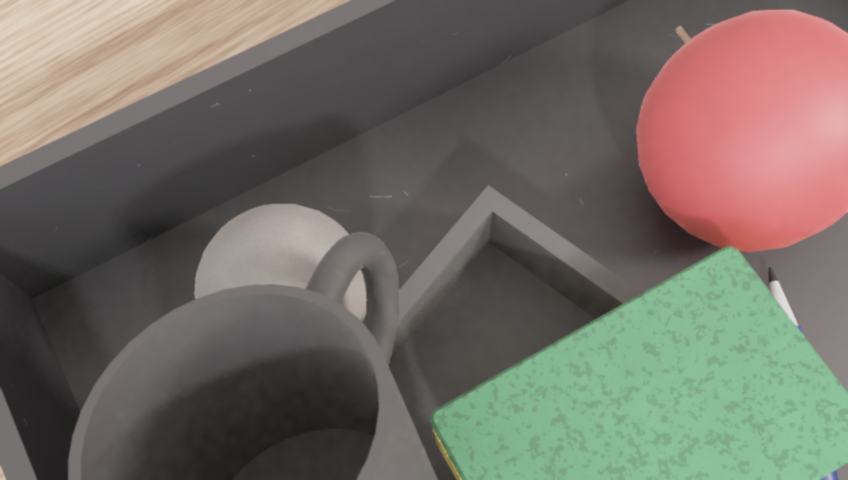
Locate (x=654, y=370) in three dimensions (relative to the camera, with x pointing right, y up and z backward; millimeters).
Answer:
(65, -37, -275)

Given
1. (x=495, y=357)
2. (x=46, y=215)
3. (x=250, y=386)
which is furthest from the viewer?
(x=495, y=357)

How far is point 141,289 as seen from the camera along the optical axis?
0.35 metres

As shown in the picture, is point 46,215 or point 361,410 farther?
point 46,215

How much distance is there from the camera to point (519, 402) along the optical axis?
27.4cm

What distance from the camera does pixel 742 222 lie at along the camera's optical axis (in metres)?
0.30

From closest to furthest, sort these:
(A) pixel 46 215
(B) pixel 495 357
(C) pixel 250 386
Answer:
(C) pixel 250 386 → (A) pixel 46 215 → (B) pixel 495 357

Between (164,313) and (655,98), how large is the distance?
7.30 inches

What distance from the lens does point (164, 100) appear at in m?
0.30

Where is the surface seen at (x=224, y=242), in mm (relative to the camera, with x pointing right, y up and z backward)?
(-62, -1, -302)

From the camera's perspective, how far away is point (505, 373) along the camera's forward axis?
0.28m

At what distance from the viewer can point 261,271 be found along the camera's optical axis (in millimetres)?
292

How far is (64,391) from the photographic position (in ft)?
1.08

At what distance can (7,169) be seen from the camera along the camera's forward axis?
0.29m

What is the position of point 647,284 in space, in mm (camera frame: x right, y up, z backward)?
(80, -16, -347)

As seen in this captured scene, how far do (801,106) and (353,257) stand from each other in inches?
5.47

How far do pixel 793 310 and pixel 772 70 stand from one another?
97mm

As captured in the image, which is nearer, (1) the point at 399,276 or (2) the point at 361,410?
(2) the point at 361,410

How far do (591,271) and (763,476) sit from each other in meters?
0.09

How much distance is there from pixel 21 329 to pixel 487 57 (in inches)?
7.58

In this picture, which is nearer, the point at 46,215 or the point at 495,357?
the point at 46,215

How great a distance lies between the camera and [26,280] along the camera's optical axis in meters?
0.34

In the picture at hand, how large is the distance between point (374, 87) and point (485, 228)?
66 mm
